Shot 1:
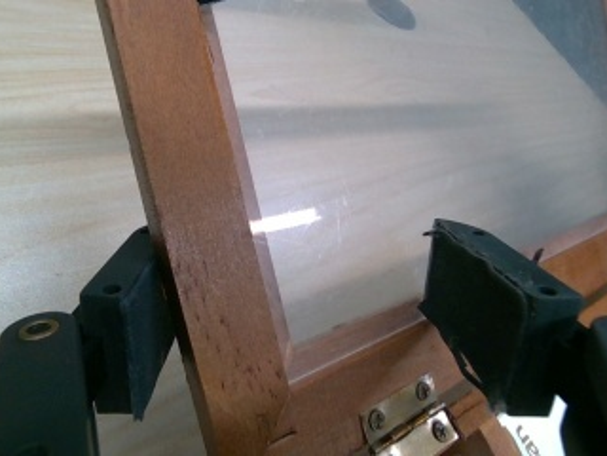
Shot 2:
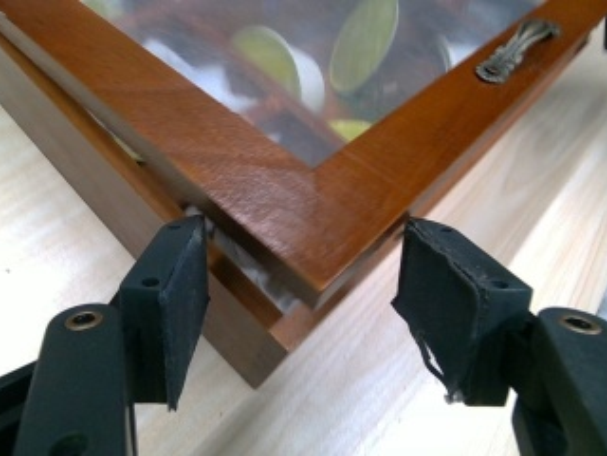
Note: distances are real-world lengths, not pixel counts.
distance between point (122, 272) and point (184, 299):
87 millimeters
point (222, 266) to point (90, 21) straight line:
84 millimeters
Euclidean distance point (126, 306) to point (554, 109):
317 millimeters
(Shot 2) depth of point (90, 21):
115 millimeters
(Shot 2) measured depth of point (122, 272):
152 millimeters
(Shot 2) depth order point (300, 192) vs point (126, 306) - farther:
Point (300, 192)
